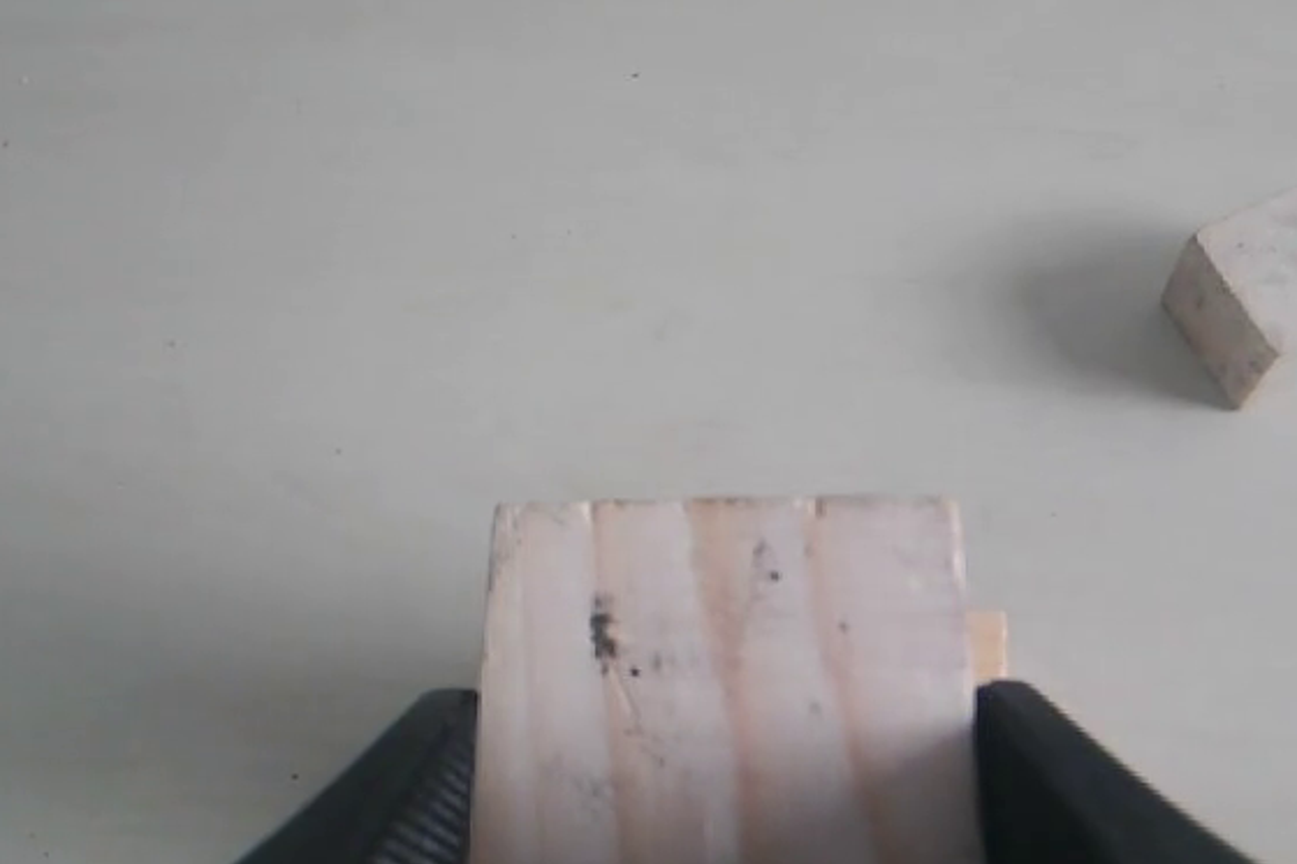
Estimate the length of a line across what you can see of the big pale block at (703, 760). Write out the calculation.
Actual span ≈ 4.6 cm
Edge pixels: (481, 755), (971, 767)
Span in the image = sqrt((971 - 481)^2 + (767 - 755)^2) = 490 px
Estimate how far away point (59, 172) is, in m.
0.429
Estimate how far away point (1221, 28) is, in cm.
36.1
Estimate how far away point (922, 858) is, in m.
0.103
